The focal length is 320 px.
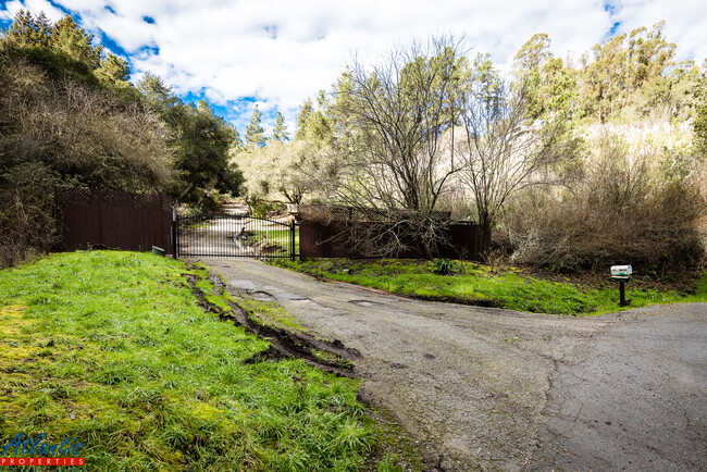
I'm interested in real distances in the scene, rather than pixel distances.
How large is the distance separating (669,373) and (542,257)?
8699 millimetres

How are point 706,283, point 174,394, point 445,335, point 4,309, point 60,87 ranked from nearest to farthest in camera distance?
point 174,394 < point 4,309 < point 445,335 < point 706,283 < point 60,87

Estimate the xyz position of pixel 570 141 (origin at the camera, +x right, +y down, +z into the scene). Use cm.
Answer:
(889, -385, 1302)

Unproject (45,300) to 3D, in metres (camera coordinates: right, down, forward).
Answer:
(-4.25, 0.89, 4.38)

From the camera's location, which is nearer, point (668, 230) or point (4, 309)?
point (4, 309)

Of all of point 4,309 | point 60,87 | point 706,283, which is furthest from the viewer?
point 60,87

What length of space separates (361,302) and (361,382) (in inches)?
168

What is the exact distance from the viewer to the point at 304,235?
13.2m

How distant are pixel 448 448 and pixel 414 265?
9.43 metres

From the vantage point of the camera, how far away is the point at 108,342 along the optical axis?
3254 mm

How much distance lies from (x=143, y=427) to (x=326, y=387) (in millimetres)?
1668

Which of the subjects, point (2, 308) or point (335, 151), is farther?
point (335, 151)

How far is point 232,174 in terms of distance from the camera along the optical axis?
90.2 ft

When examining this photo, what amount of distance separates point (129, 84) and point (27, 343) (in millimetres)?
33702

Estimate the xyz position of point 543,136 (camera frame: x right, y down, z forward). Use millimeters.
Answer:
(7475, -3919, 12516)

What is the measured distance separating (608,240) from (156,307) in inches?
566

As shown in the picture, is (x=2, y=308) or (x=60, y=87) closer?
(x=2, y=308)

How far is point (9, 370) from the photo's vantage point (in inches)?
94.7

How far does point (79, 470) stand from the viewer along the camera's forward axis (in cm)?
167

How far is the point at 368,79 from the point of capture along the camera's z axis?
10727mm

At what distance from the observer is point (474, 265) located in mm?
12320

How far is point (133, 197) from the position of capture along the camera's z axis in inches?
464

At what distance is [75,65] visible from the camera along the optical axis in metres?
18.1
